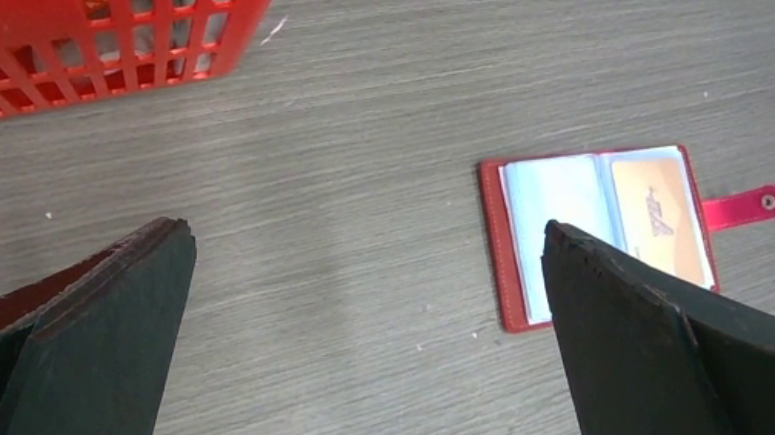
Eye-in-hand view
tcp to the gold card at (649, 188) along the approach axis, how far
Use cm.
The fingertips would draw even with the gold card at (649, 188) after a forward move of 15.4 centimeters.

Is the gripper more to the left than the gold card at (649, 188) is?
Yes

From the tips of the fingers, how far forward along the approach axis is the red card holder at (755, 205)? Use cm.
The forward distance from the fingertips along the tool axis to the red card holder at (755, 205) is 14.3 centimeters.

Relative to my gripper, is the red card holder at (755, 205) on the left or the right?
Relative to the end effector, the red card holder at (755, 205) falls on the right.

